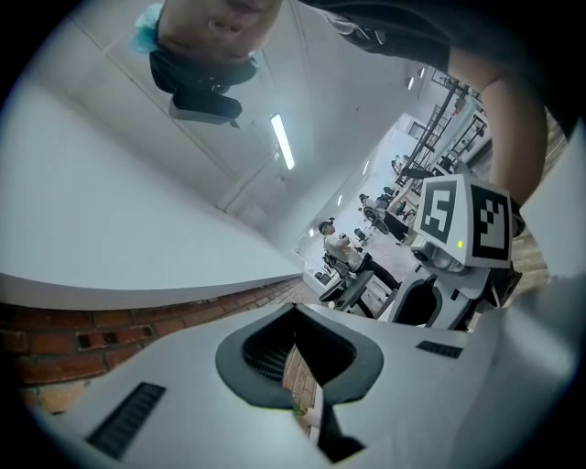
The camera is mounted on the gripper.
The point at (x=273, y=142) vs the point at (x=363, y=155): is the first one farther from the camera?
Answer: no
Work out how much farther the point at (x=330, y=305) lies from the camera than the point at (x=198, y=281) does. Use m.
Answer: 0.93 m
camera to the point at (x=251, y=143) distance pls
Use m.
Answer: 1.79 m
What is the Euclidean distance between the point at (x=198, y=281) and the point at (x=273, y=142)? Use m.
Answer: 2.12 m
Is the separation between the point at (x=243, y=117) and the camera under 0.86 m?
Answer: no
What's the camera's distance to the point at (x=285, y=207)? Use m.
Answer: 3.40 m
